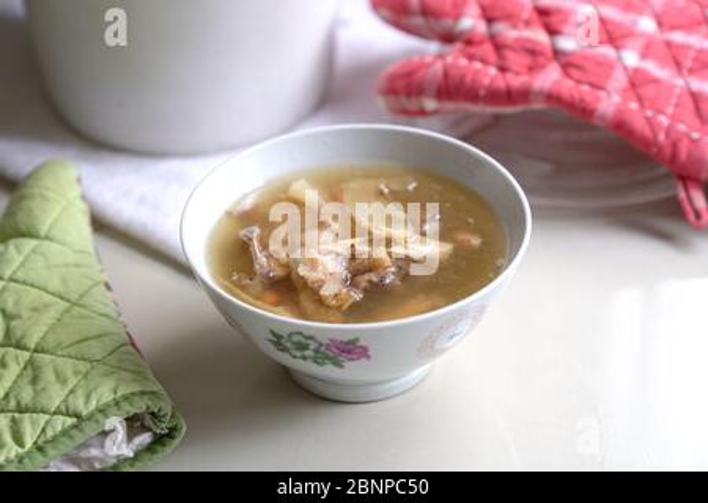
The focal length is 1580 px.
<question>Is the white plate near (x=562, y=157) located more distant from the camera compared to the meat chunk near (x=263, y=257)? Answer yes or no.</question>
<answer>Yes</answer>
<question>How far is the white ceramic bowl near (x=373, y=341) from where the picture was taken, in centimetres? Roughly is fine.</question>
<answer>49 cm</answer>
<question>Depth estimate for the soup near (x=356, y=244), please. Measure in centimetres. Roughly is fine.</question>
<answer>53 cm</answer>
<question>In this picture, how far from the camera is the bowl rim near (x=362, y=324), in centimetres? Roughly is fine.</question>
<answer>48 cm</answer>
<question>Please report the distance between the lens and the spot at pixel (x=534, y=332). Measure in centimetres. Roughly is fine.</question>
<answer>56 cm</answer>
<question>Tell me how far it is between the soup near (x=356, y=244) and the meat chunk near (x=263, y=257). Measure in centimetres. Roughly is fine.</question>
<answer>3 cm</answer>
